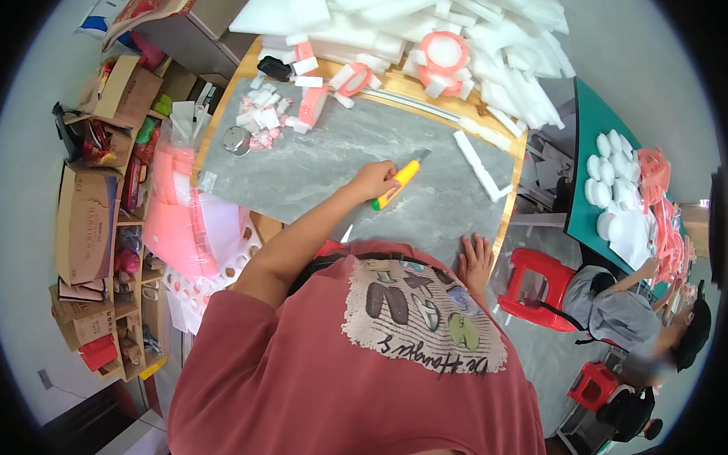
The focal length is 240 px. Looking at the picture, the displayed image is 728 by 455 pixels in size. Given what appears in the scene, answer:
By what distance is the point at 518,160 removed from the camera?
1.767ft

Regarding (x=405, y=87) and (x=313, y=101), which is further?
(x=405, y=87)

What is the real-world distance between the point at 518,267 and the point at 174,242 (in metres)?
1.825

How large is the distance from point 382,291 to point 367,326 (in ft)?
0.136

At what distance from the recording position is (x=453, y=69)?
432mm

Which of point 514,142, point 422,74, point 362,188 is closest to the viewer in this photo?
point 362,188

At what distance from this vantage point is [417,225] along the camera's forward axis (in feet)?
1.781

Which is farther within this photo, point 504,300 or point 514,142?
point 504,300

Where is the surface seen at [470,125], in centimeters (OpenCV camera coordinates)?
(27.0, -25.7, 53.4)

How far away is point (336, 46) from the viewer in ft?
1.536

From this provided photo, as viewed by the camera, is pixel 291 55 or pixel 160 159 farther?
pixel 160 159

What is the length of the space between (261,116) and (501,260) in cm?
142.6

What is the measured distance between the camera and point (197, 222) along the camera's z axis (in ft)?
2.824

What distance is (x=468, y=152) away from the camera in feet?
1.713

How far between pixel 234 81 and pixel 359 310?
72.6 cm

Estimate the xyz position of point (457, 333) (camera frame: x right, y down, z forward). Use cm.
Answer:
(9.3, 10.4, 21.0)

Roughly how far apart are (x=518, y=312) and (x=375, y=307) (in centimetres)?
127.3

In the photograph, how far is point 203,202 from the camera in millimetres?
844

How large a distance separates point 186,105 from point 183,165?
0.422 m

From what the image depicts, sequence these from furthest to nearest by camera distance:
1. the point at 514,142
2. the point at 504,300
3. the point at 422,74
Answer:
the point at 504,300
the point at 514,142
the point at 422,74

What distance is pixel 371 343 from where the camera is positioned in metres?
0.168

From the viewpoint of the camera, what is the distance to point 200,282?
1010 millimetres

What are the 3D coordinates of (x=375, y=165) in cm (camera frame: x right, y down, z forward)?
(2.2, -11.8, 45.3)
